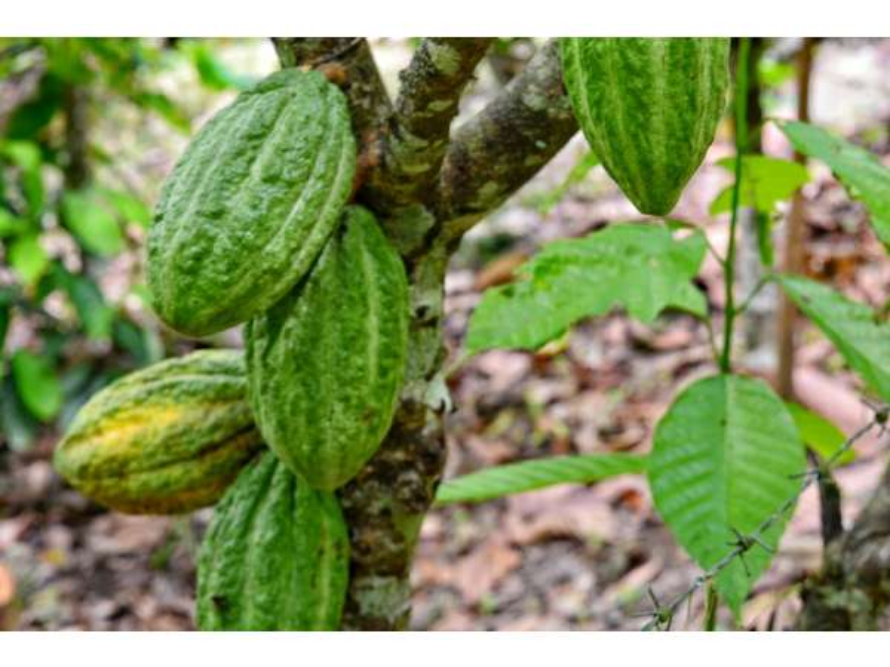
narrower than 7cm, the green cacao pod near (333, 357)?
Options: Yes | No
No
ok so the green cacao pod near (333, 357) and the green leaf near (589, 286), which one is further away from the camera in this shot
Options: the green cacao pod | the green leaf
the green leaf
